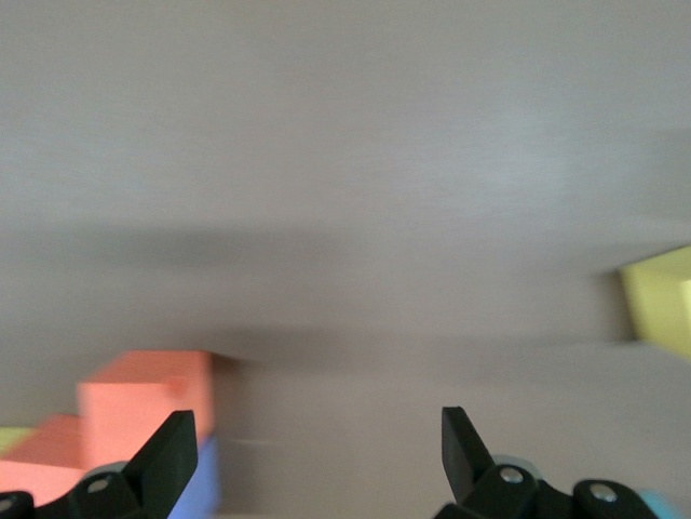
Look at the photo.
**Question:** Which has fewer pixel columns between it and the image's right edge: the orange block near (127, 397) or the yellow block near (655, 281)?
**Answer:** the yellow block

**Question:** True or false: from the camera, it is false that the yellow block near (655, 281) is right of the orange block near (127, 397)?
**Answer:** false

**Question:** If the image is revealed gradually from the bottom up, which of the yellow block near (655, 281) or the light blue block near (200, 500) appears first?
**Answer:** the light blue block

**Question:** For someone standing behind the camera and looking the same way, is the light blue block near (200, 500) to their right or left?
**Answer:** left

